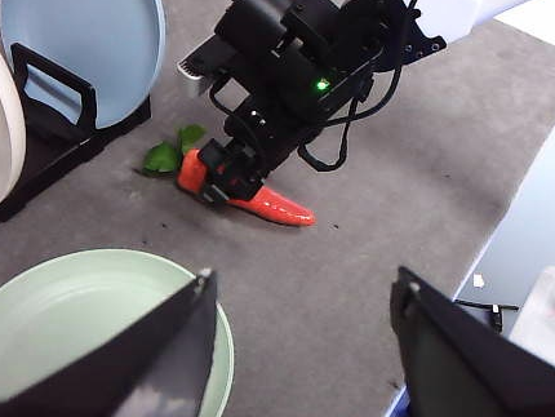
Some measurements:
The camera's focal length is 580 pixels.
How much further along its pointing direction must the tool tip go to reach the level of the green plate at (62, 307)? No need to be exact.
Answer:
Approx. 29 centimetres.
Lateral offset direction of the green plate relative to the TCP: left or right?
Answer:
Left, that's it.
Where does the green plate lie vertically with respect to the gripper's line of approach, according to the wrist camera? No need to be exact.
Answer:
You need 20 centimetres down.
